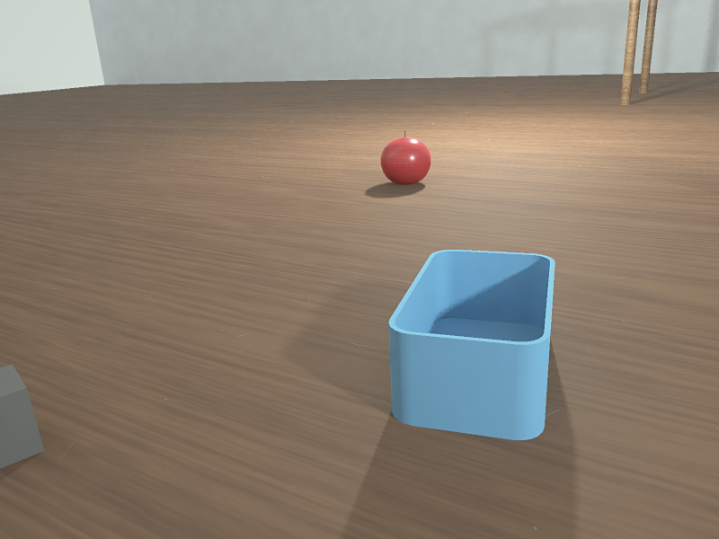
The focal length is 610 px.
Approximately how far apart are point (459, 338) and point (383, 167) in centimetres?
63.1

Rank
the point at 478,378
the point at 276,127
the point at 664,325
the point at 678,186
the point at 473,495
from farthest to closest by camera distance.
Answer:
the point at 276,127, the point at 678,186, the point at 664,325, the point at 478,378, the point at 473,495

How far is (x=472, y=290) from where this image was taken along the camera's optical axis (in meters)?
0.461

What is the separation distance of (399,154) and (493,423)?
619mm

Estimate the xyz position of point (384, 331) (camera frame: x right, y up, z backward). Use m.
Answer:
(0.019, -0.047, -0.465)

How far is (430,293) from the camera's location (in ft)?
1.455

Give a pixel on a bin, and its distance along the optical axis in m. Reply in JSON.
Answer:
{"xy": [469, 366], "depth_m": 0.324}

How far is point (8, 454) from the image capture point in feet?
1.088

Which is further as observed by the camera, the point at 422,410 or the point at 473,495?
the point at 422,410

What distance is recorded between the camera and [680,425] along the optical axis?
0.336m

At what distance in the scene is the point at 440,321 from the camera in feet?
1.540

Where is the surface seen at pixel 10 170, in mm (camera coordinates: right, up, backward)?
(-723, 206, -1258)

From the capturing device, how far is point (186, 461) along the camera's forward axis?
0.329m

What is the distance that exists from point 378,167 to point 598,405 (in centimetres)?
77.7

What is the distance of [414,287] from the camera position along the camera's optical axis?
0.391m

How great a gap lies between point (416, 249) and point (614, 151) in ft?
2.129

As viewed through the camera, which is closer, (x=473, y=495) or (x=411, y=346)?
(x=473, y=495)

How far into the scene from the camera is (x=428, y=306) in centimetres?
43.7
